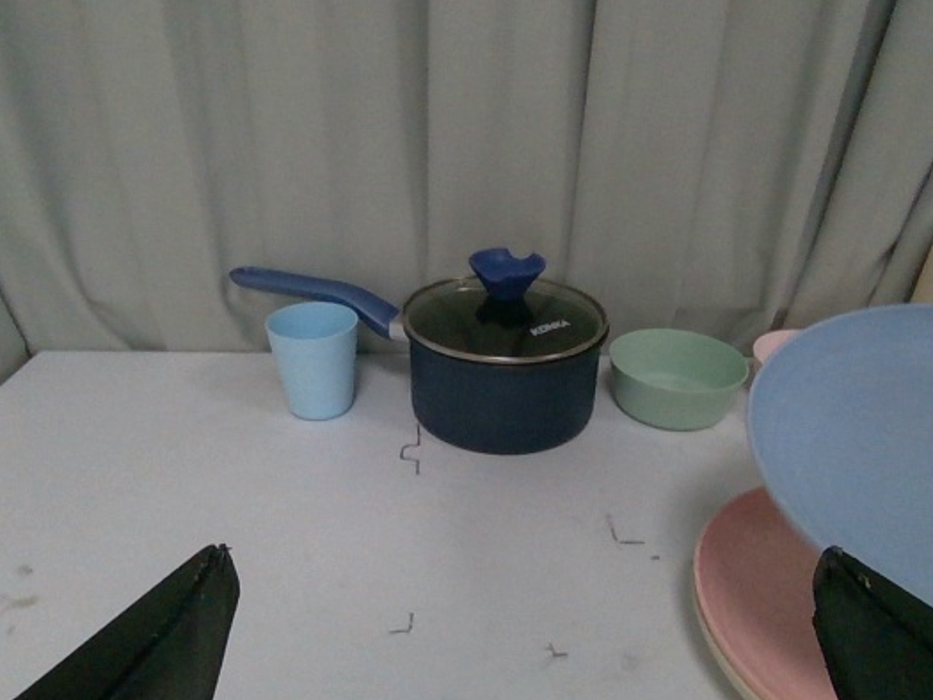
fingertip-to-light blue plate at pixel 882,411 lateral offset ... 229 mm to the right
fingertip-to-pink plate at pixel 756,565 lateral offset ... 184 mm to the right
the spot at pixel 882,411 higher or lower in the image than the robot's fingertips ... higher
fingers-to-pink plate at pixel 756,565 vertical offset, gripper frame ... 237 mm down
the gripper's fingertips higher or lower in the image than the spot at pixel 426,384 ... lower
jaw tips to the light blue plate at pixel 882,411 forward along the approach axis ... 251 mm
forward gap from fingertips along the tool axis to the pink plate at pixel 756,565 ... 251 mm
